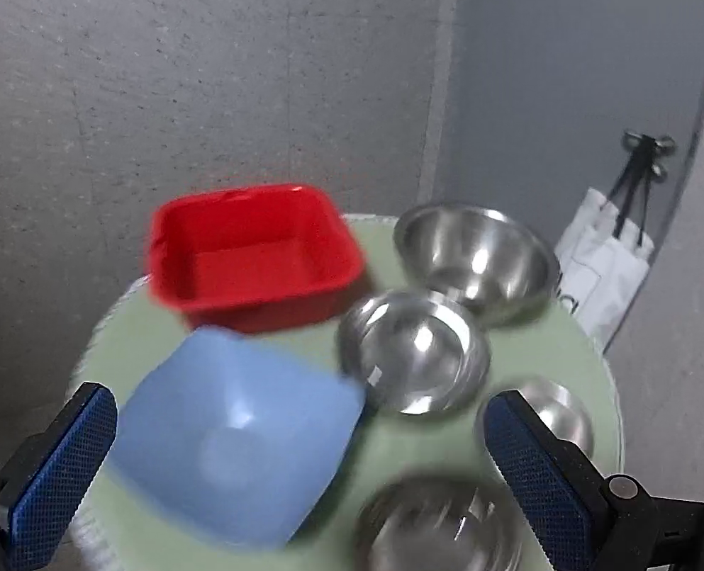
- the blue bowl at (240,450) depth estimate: 0.428 m
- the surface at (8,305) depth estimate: 1.155 m
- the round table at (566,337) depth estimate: 0.616 m
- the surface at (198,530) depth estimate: 0.358 m
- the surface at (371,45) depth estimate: 1.353 m
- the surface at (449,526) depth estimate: 0.389 m
